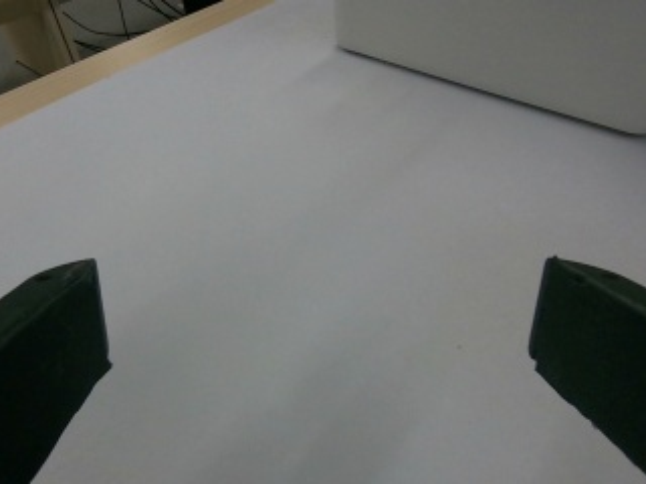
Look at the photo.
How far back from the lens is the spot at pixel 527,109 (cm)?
35 centimetres
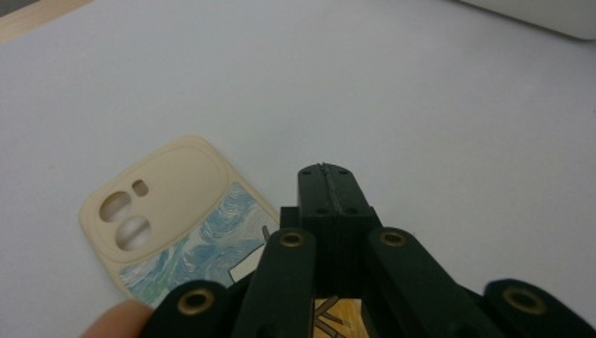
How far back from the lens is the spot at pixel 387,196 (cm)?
18 centimetres
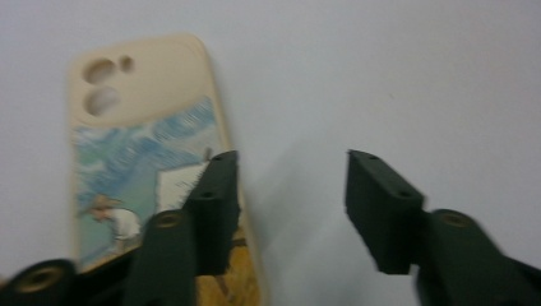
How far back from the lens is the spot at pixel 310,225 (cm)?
14 centimetres
